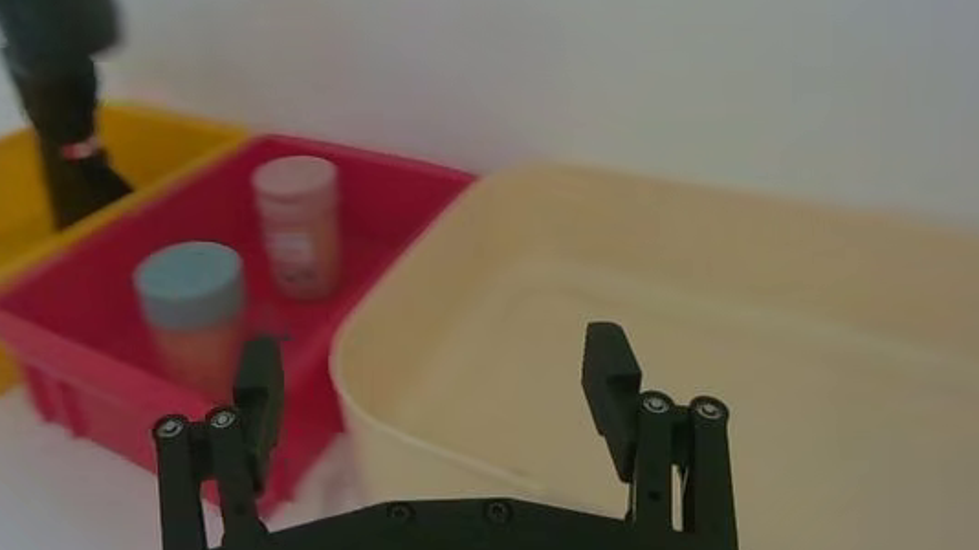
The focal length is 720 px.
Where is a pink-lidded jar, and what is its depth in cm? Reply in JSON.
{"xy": [297, 198], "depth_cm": 42.7}
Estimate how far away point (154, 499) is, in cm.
33.7
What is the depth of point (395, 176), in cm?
48.7
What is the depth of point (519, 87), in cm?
45.6
